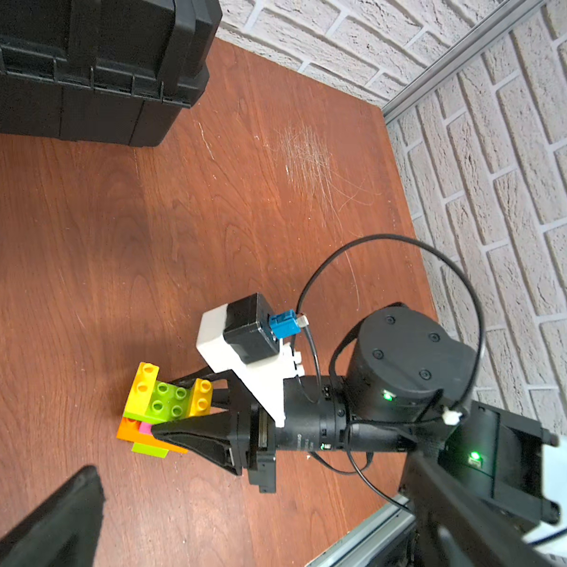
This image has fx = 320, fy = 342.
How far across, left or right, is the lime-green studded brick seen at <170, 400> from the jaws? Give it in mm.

left by 82 millimetres

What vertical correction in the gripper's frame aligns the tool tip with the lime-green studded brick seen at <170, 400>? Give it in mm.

down by 126 millimetres

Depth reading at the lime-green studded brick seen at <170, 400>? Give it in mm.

approx. 291 millimetres

